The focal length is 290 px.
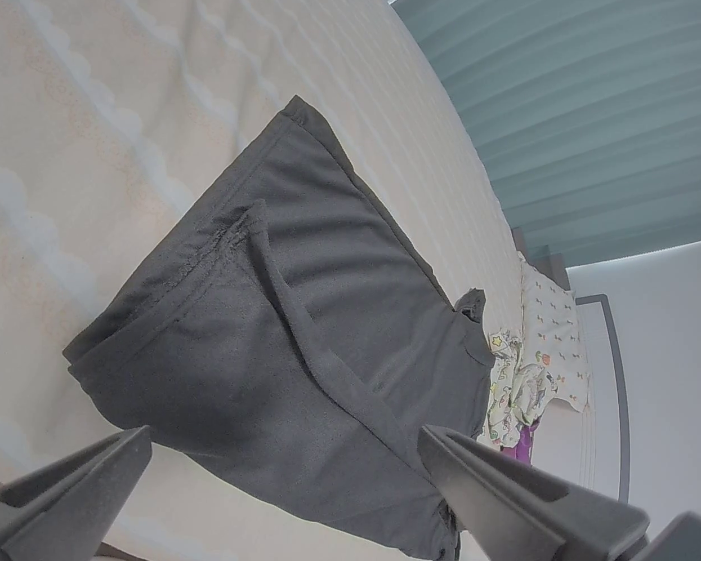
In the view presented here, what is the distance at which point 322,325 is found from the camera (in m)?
0.219

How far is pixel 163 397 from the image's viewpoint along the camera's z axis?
0.376 ft

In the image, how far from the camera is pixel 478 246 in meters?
0.740

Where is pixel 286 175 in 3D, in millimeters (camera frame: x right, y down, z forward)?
(-48, -82, 217)

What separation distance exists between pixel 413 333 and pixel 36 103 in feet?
1.236

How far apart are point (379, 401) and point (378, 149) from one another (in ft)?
1.009

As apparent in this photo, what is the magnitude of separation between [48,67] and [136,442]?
20.7 centimetres

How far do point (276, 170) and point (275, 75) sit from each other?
0.123 m

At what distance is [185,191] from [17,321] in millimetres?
117

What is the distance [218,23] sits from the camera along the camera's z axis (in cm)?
19.8

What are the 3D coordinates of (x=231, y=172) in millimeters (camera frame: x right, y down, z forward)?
(-77, -74, 178)

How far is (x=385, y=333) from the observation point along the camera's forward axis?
0.289m

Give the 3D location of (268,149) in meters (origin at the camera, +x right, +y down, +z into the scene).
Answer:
(-0.059, -0.101, 0.208)

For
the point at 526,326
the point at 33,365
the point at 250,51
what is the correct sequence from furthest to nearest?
the point at 526,326 > the point at 250,51 > the point at 33,365

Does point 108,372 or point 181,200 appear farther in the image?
point 181,200

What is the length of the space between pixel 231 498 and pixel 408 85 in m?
0.782

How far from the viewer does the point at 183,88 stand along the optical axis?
0.162 metres

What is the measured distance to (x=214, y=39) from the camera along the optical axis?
7.54 inches

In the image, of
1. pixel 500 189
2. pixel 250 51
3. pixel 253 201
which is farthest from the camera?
pixel 500 189

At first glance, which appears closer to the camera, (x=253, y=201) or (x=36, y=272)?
(x=36, y=272)

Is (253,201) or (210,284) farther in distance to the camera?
(253,201)

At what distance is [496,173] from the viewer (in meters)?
1.545

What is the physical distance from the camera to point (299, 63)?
0.933 feet
